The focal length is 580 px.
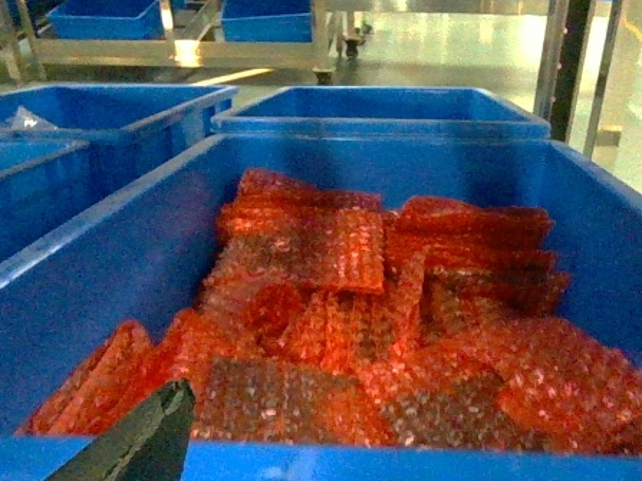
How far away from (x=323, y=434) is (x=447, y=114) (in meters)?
0.844

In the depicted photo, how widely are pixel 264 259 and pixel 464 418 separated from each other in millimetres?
239

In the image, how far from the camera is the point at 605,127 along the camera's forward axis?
81.8 centimetres

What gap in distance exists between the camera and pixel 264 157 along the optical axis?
599 millimetres

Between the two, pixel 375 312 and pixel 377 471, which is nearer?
pixel 377 471

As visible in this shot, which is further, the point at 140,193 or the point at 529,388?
the point at 140,193

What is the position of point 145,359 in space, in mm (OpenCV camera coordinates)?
(-91, 62, 305)

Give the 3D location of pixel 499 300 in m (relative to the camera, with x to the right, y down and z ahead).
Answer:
(0.150, 0.051, 0.472)

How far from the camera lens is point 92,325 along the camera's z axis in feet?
1.077

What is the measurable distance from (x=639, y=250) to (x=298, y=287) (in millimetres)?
235

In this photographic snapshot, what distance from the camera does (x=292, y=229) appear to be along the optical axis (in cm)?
51.1

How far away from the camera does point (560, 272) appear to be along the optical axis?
48.2 centimetres

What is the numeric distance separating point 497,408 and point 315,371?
10.0cm

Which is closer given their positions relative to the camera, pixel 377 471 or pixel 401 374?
pixel 377 471

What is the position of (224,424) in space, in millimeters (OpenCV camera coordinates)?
(-44, 84, 262)

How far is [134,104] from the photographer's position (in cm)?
105.6

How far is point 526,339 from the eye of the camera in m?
0.323

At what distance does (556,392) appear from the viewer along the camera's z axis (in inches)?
11.15

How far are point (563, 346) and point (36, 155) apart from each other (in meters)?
0.538

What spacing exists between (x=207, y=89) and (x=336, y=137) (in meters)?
0.546

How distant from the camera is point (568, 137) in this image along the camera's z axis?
84.6cm

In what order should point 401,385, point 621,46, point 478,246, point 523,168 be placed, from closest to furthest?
point 401,385
point 478,246
point 523,168
point 621,46

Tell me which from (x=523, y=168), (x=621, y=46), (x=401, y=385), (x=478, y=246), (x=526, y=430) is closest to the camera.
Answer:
(x=526, y=430)
